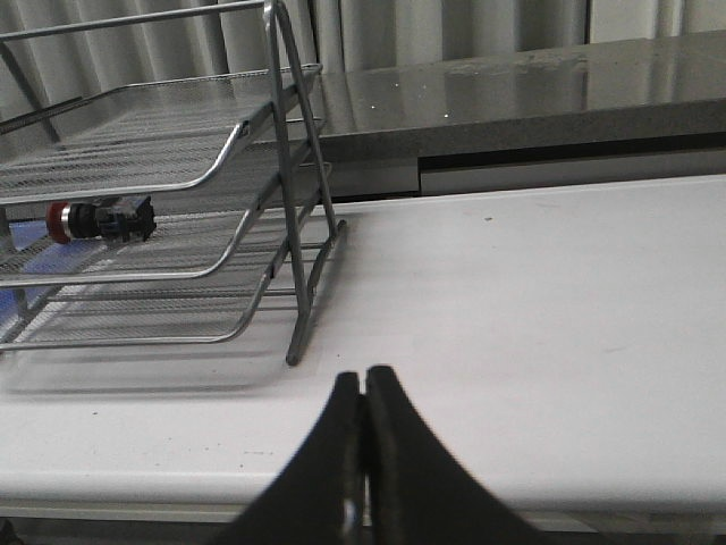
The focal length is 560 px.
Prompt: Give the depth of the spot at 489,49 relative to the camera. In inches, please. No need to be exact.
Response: 50

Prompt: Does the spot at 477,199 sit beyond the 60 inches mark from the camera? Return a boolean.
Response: false

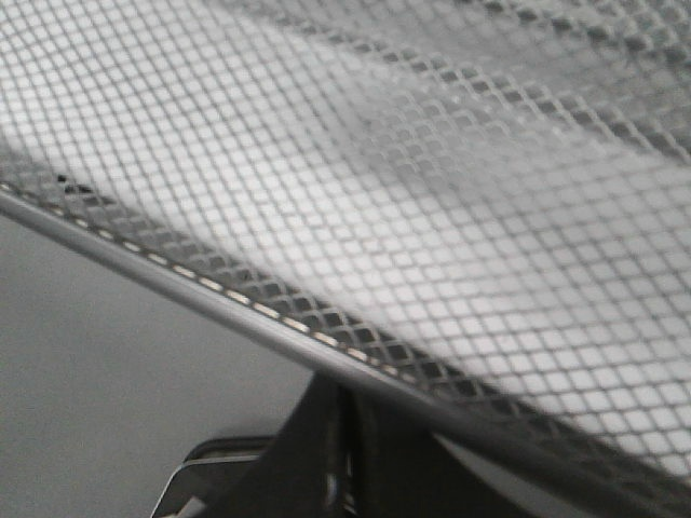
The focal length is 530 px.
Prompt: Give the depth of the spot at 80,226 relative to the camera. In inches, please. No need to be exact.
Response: 9

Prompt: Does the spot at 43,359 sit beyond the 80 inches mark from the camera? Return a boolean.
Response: false

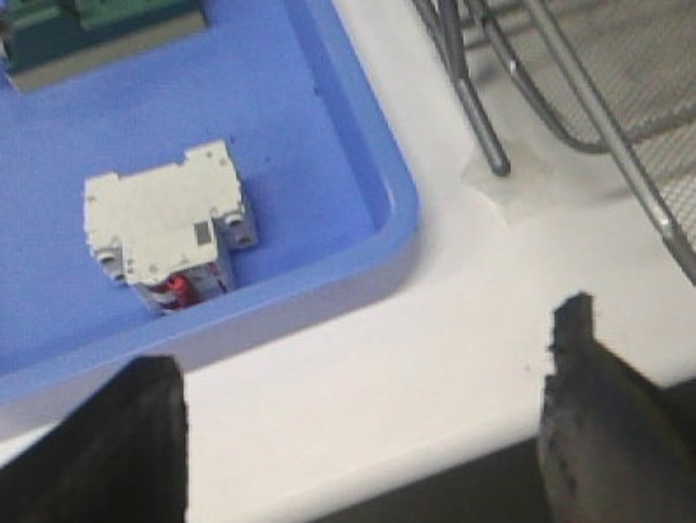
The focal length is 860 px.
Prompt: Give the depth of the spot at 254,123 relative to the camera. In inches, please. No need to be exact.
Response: 19

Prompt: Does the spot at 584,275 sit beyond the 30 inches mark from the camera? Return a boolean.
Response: false

